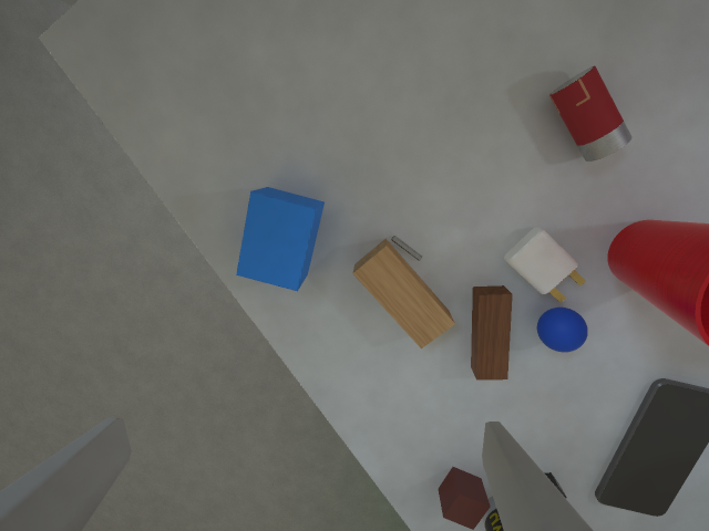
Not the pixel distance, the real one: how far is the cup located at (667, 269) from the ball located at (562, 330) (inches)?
3.5 in

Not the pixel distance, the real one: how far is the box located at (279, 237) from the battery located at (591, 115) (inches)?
9.9 in

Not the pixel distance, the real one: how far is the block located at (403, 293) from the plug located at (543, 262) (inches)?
4.8 in

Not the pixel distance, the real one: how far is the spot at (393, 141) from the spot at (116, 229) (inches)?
41.0 in

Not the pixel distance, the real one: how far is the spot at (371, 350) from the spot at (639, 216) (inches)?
10.5 in

